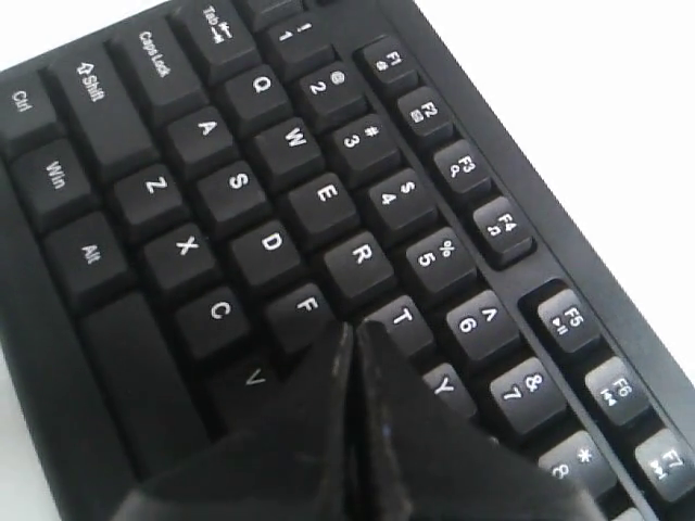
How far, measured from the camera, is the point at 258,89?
149mm

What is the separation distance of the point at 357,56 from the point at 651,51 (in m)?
0.10

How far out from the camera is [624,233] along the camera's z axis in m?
0.16

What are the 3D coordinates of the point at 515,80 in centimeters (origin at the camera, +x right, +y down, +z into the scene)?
(5.6, -5.3, 17.8)

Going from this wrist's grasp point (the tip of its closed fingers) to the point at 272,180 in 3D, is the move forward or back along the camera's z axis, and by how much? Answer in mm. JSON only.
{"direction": "forward", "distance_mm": 21}

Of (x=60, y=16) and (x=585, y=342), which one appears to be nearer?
(x=585, y=342)

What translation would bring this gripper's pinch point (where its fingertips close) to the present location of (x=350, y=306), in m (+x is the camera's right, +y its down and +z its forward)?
(-0.001, -0.017, 0.012)

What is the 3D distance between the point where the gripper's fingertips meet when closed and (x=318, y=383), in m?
0.04

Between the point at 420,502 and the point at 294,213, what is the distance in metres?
0.10

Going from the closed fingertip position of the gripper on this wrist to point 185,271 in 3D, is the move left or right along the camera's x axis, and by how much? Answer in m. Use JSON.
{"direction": "left", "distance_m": 0.042}

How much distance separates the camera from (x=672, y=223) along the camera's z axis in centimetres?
16.5

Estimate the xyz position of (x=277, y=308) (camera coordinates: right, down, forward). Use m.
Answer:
(-0.017, 0.017, 0.130)

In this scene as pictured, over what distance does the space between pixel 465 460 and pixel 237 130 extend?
11.0 centimetres

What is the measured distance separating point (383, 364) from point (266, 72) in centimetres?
9.3

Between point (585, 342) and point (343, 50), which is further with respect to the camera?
point (343, 50)

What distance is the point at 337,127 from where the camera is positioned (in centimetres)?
14.8

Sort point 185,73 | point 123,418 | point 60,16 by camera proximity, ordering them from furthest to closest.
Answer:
point 60,16
point 185,73
point 123,418

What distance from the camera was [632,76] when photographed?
0.18 meters

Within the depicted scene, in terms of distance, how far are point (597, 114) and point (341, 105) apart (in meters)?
0.09

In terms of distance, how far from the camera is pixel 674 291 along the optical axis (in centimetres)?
15.9

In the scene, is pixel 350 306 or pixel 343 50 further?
pixel 343 50

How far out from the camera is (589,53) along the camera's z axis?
18.2cm

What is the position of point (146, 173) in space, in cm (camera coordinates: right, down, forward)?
(-5.2, -1.8, 14.1)

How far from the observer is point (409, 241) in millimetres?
139

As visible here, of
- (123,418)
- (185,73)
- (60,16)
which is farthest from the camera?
(60,16)

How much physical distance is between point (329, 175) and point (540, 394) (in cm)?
7.4

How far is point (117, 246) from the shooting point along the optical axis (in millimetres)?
135
